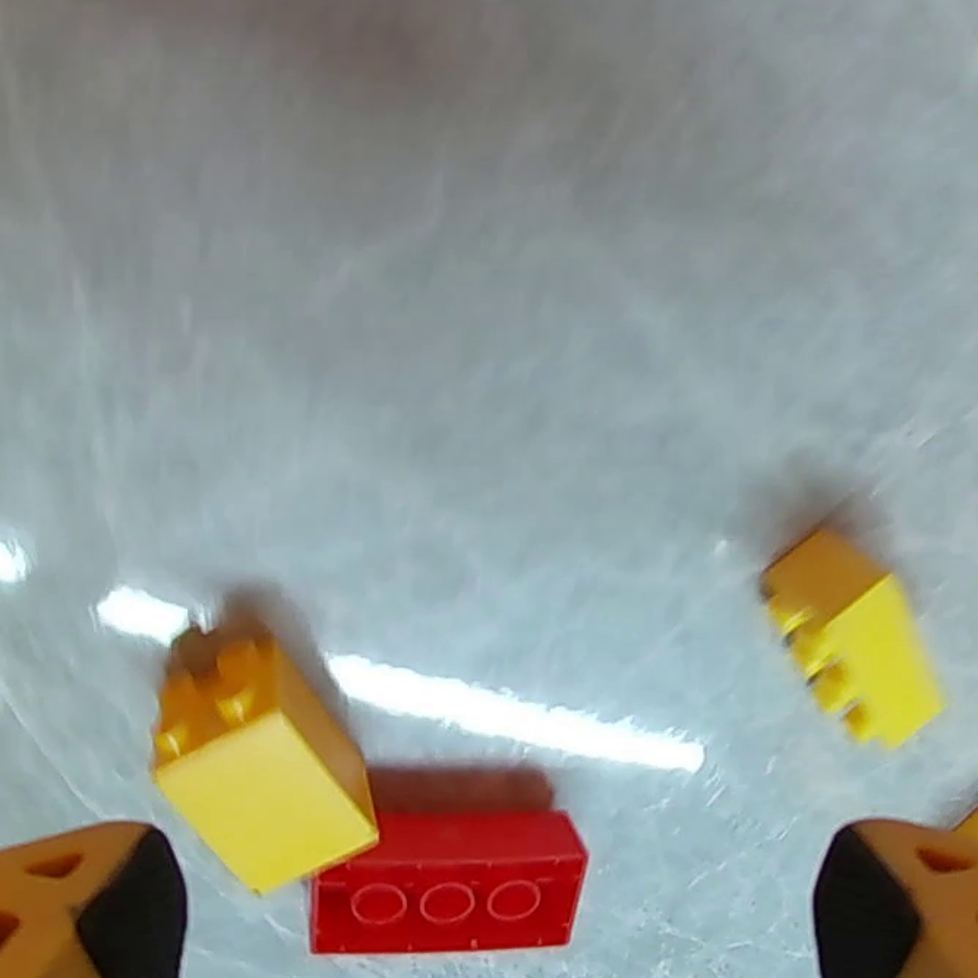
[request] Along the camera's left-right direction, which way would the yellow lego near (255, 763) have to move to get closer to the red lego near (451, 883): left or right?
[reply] Right.
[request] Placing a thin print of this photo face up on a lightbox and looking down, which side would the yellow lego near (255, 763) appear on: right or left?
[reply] Left.
